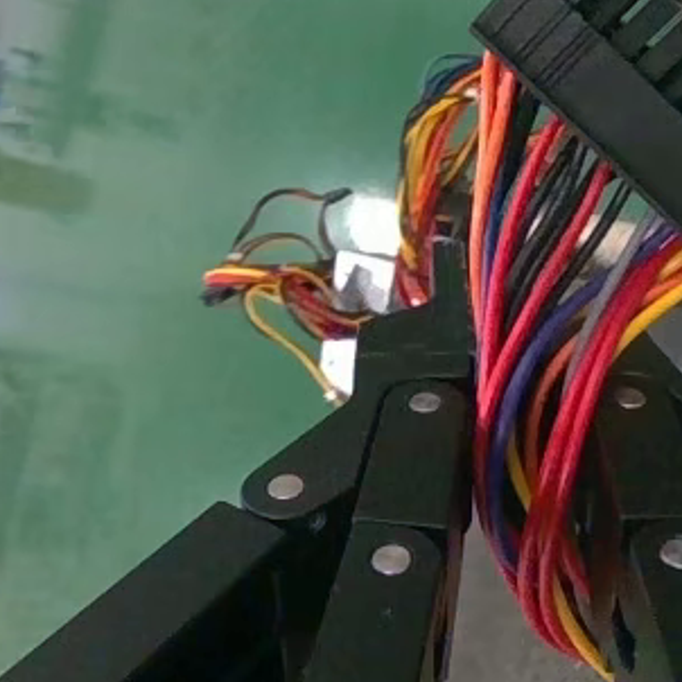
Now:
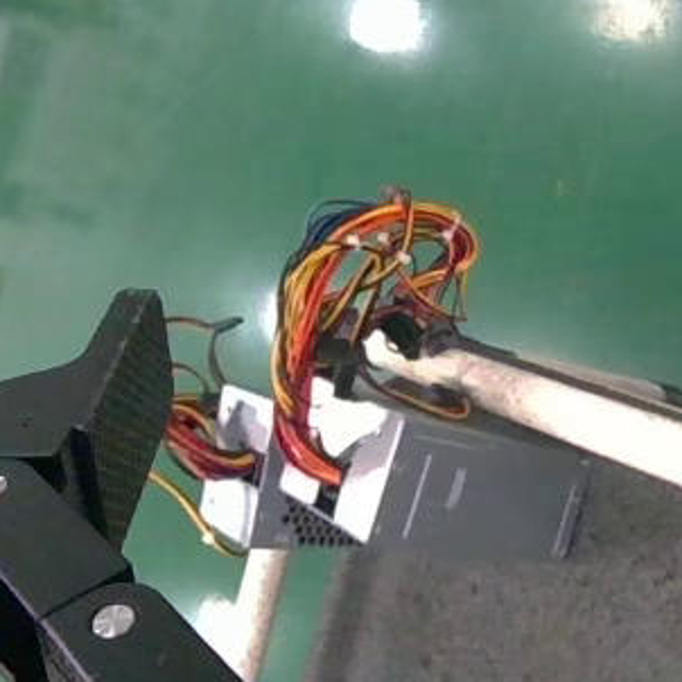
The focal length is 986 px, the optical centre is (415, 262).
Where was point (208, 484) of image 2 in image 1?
[328, 343]
